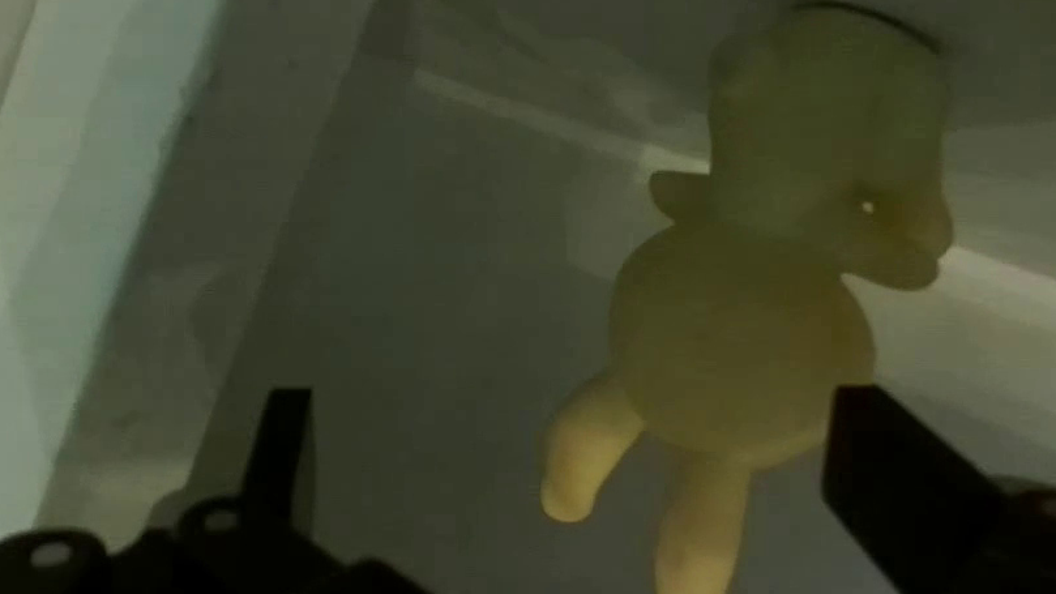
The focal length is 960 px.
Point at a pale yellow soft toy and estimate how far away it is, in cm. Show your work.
Pixel: (738, 328)
Edge pixels: (636, 250), (871, 371)
Apparent span = √((871 − 636)² + (371 − 250)²) = 264 px
True span ≈ 5.3 cm
Depth = focal length × true span ÷ apparent span = 960 × 5.3 ÷ 264 = 19.3 cm
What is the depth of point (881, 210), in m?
0.186
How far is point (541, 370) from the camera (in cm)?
50.9
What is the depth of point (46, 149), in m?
0.148
